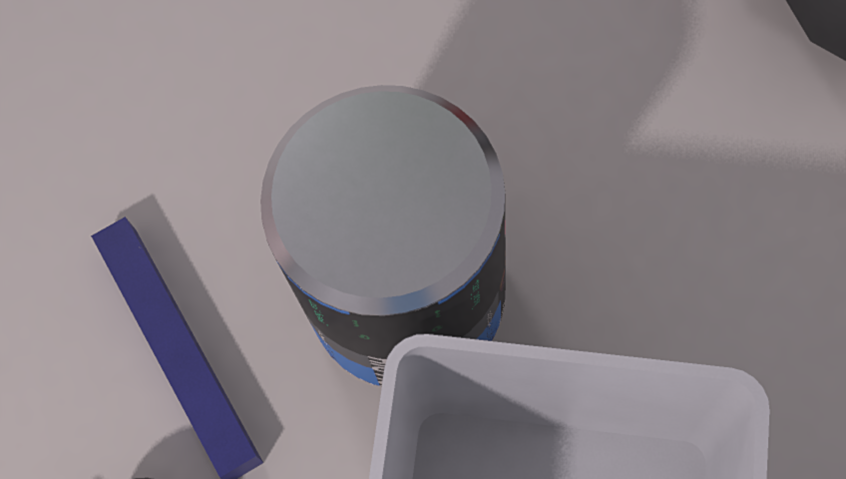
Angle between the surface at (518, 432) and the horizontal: 0°
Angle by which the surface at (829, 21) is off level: 74°
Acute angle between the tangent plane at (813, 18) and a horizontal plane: 83°
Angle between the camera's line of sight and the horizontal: 71°
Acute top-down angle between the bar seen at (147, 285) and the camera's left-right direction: 59°
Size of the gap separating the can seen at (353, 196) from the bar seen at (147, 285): 4.0 centimetres
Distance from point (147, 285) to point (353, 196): 12.9 centimetres
